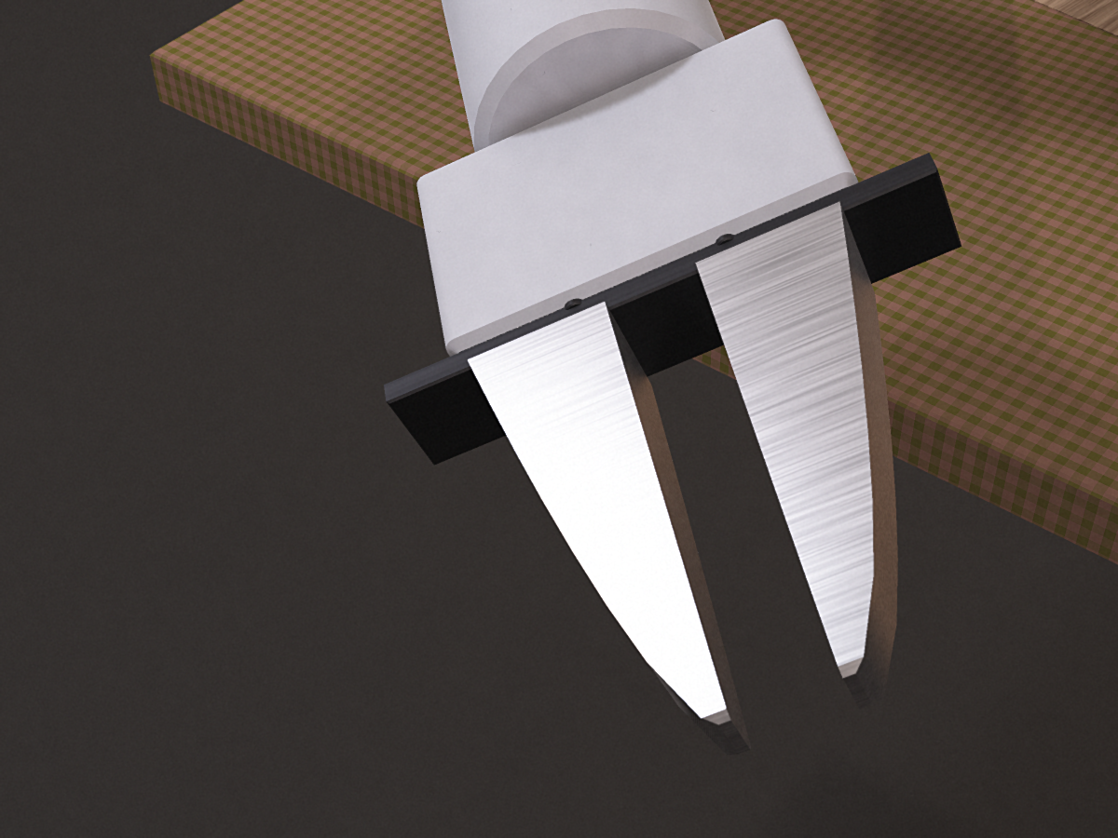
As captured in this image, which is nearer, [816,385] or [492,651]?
[816,385]

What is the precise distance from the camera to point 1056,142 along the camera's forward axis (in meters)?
0.729

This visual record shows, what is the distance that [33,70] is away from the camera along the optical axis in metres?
2.111

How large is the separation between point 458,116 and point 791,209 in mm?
431

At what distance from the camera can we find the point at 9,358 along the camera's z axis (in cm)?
171.5

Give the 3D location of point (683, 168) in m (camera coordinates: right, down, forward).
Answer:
(0.027, -0.053, 0.361)

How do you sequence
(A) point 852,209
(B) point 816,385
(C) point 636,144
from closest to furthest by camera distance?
(B) point 816,385 < (A) point 852,209 < (C) point 636,144

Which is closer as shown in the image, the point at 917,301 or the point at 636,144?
the point at 636,144

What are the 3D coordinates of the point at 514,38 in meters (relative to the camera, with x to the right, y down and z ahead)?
(-0.010, -0.086, 0.384)

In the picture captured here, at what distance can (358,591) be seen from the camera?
4.852 feet

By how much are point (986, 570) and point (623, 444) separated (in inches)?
47.92

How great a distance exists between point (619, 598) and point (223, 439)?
135.8 cm

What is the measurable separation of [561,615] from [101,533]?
0.430m

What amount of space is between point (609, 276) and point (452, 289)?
0.122ft

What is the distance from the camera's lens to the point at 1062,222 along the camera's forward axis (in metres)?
0.689

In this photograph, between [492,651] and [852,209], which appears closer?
[852,209]

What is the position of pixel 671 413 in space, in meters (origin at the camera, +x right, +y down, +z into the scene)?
(0.108, -0.005, 1.632)

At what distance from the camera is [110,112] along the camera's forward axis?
6.686 ft

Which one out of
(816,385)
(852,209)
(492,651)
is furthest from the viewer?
(492,651)

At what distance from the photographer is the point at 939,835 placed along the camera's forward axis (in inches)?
50.70

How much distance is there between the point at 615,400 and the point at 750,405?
28 mm

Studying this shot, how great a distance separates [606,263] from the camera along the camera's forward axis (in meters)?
0.353

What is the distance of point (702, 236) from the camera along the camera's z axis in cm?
34.7
